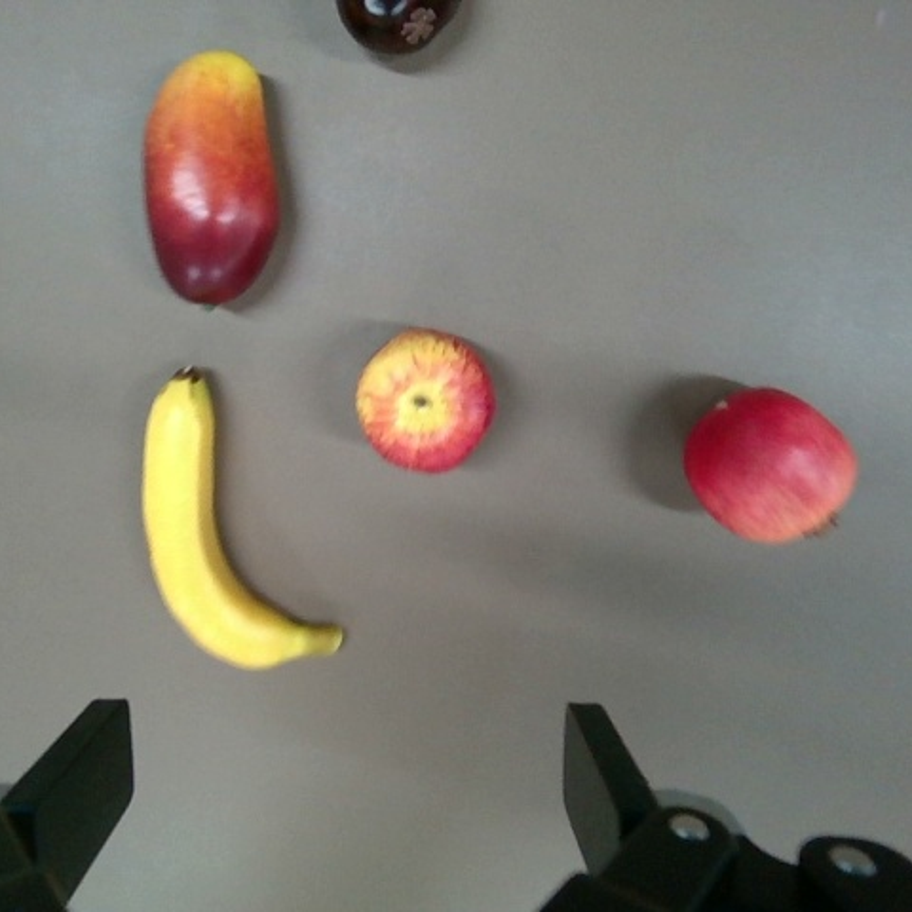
Which way could the apple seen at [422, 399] slide in the image and risk hitting the banana, left or right?
left
Reading the image from right to left, which do you come to first, the banana or the pinkish-red round fruit seen at [770, 466]?
the pinkish-red round fruit
A guess about which side of the apple the pinkish-red round fruit seen at [770, 466] is on turned out incorrect. Which side was guessed, left or right?
left
